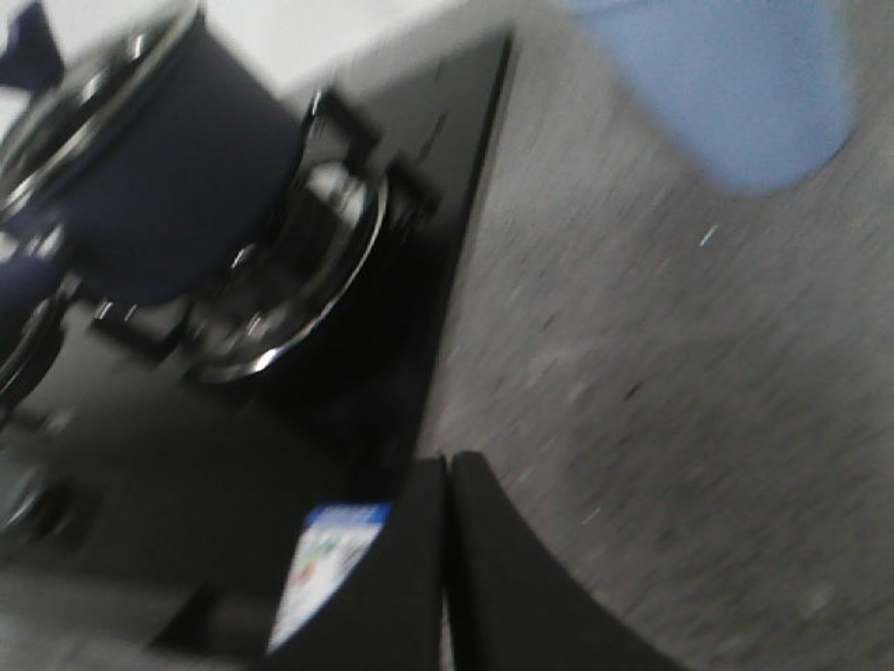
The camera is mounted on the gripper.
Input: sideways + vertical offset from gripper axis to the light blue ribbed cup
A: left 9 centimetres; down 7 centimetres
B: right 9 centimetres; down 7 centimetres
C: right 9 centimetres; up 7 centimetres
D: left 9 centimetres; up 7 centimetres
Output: C
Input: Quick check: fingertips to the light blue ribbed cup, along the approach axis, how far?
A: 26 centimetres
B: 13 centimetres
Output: B
